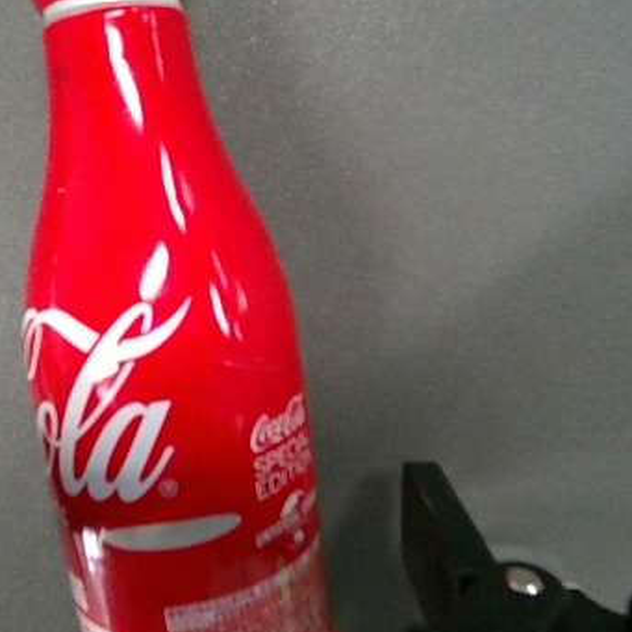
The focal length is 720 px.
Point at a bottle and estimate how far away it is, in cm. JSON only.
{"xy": [160, 349], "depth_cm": 11.4}
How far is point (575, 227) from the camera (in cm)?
15.7
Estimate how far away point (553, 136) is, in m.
0.156
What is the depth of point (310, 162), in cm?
16.1
